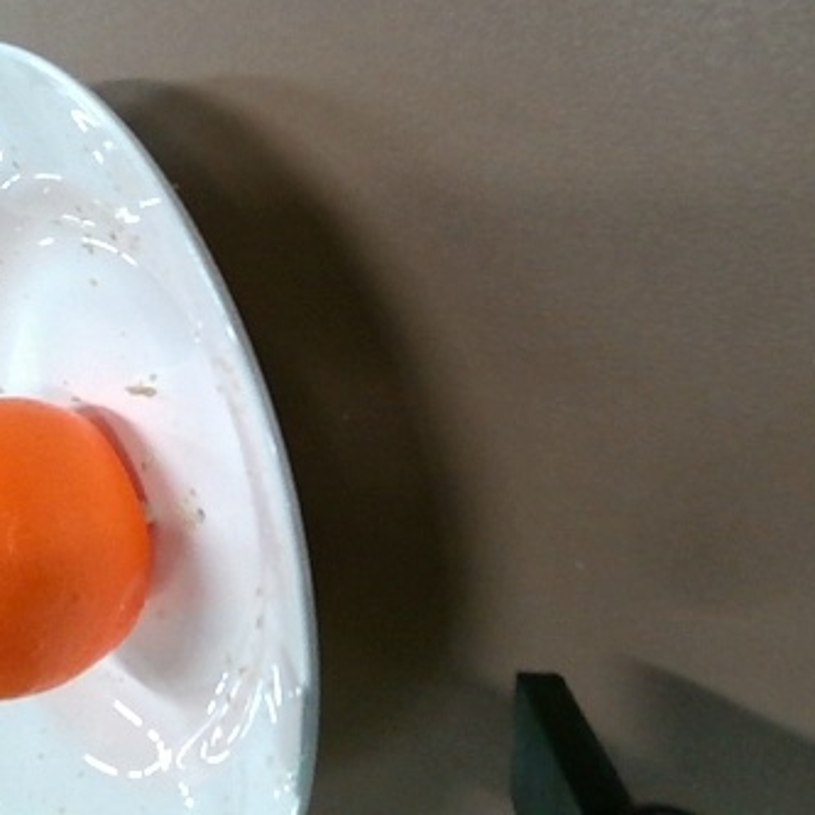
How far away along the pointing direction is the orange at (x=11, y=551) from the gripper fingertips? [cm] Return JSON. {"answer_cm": 4.7}
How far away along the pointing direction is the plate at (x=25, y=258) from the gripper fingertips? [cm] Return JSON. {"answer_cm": 10.2}
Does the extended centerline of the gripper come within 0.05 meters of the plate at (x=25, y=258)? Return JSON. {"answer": false}
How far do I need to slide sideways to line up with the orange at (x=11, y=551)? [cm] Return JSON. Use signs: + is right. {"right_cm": -5.4}
